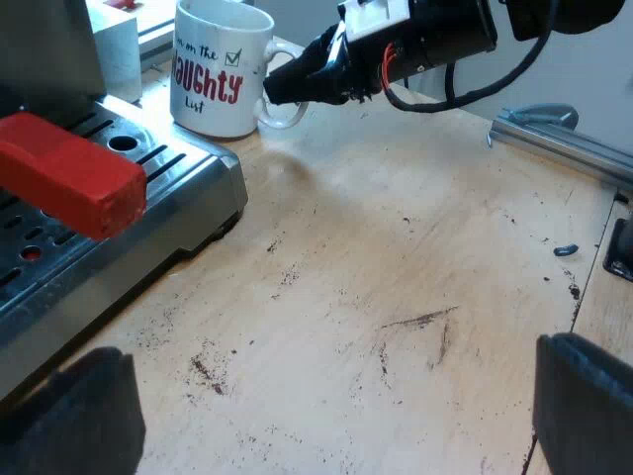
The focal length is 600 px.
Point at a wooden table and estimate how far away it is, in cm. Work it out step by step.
Location: (396, 267)
Edge pixels: (151, 286), (584, 286)
Size in the image = 584 - 151 = 433 px
Real size ≈ 32.0 cm
Distance = focal length * real size / size in the image = 600 * 32.0 / 433 = 44.3 cm
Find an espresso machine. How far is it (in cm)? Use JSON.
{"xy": [187, 189], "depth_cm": 38.8}
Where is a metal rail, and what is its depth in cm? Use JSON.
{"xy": [565, 143], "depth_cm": 58.9}
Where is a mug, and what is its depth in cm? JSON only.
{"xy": [213, 69], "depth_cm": 48.1}
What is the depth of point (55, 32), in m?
0.400
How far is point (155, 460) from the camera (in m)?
0.308
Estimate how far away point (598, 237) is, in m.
0.515
